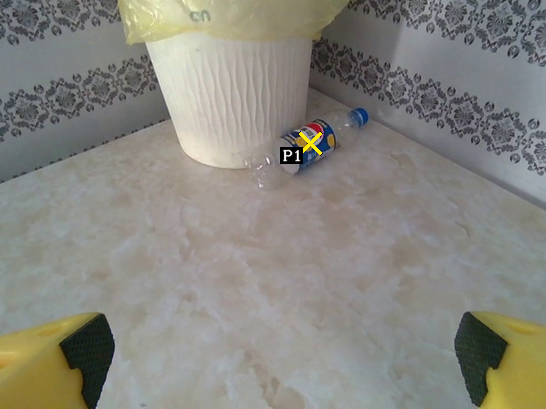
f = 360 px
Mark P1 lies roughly 44 cm from the fingertips.
